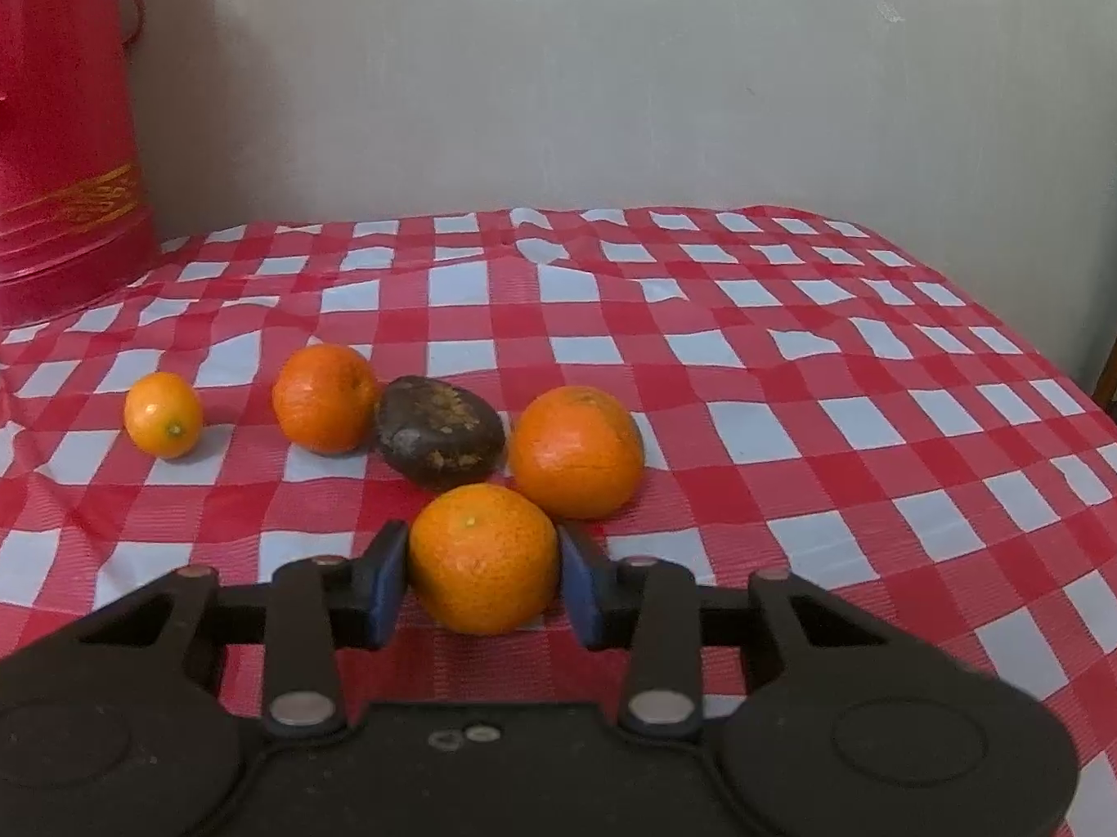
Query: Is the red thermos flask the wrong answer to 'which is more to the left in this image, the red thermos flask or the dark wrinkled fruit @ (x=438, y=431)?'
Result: no
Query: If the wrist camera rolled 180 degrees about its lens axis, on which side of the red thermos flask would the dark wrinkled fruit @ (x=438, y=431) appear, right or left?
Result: left
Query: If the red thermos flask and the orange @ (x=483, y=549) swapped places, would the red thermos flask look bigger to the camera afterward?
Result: yes
